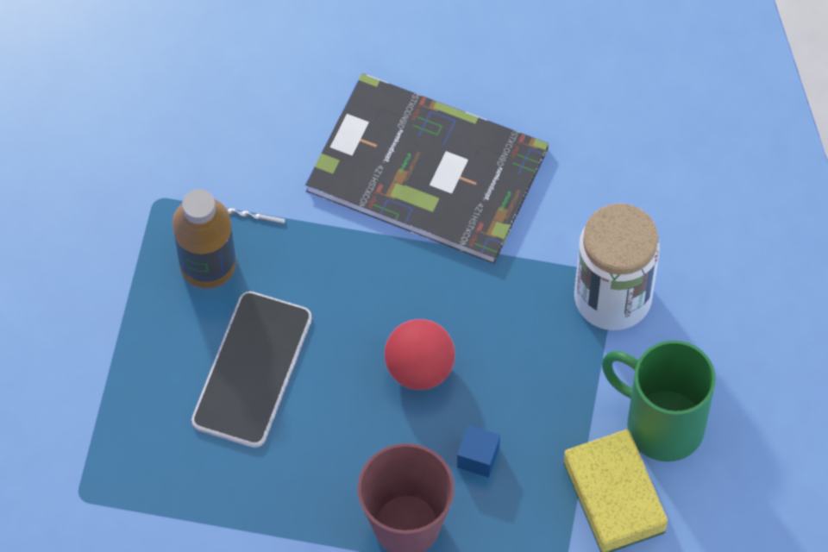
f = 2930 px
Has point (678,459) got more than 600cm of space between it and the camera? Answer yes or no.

No.

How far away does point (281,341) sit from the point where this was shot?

280cm.

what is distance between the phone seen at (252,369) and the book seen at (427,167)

27cm.

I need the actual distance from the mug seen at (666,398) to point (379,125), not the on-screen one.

40cm.

